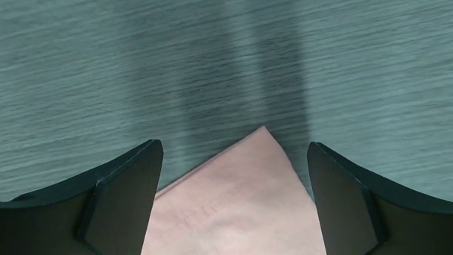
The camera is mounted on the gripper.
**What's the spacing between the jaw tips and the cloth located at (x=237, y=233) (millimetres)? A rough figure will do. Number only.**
62

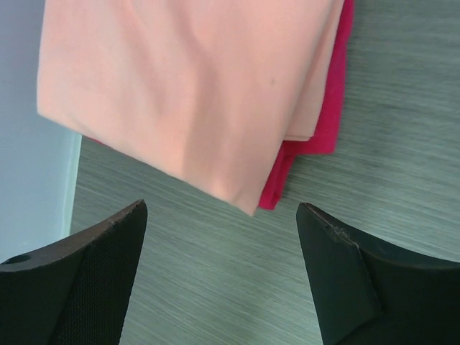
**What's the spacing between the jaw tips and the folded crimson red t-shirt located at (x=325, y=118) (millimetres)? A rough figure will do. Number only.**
110

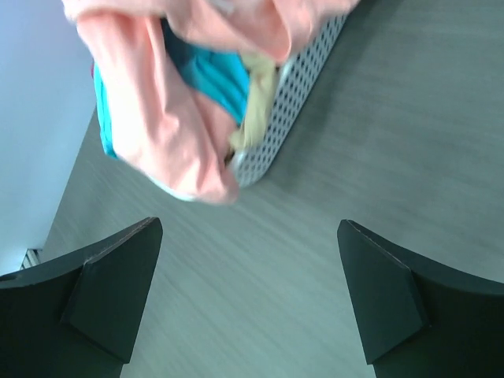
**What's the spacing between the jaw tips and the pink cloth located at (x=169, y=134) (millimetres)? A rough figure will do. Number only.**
125

